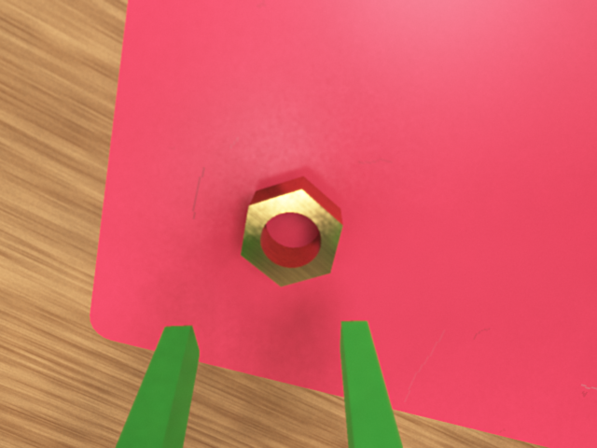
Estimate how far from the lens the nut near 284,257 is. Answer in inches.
It's about 5.2 inches away.
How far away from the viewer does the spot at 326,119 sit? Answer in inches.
The spot at 326,119 sits about 4.9 inches away.
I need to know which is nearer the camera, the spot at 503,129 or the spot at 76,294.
The spot at 503,129.
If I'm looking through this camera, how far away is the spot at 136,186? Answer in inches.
Maybe 5.2 inches.
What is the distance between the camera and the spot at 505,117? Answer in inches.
Approximately 4.8 inches.
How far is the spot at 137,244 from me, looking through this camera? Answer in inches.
5.5 inches from the camera.
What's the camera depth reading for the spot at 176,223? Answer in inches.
The camera is 5.4 inches from the spot at 176,223.
